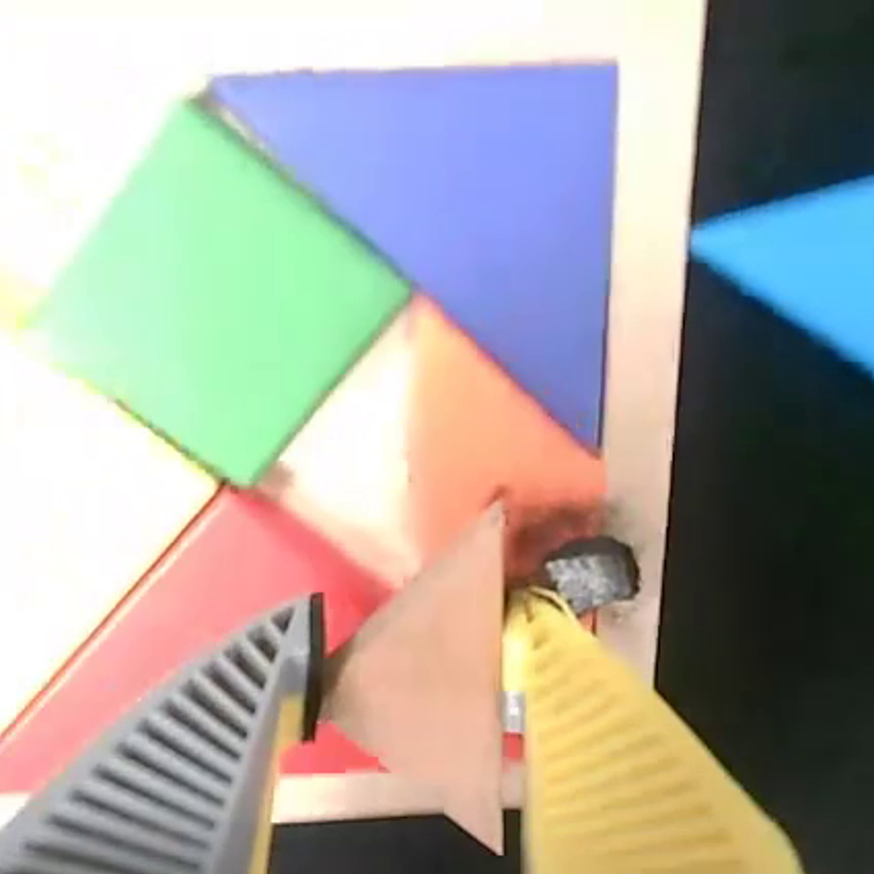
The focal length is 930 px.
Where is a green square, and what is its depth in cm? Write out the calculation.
Position in the image: (216, 286)
Opposite edges: (104, 213), (334, 385)
Apparent span = √((334 - 104)² + (385 - 213)²) = 287 px
Physical span ≈ 3.5 cm
Depth = focal length · physical span / apparent span = 930 · 3.5 / 287 = 11.3 cm
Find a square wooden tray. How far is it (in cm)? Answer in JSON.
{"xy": [654, 309], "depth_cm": 11.8}
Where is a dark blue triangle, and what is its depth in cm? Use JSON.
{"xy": [474, 216], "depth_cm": 11.2}
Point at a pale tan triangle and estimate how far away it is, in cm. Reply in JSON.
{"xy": [432, 677], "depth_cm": 10.8}
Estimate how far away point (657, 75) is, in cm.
10.8
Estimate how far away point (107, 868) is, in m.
0.079
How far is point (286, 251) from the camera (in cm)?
11.7
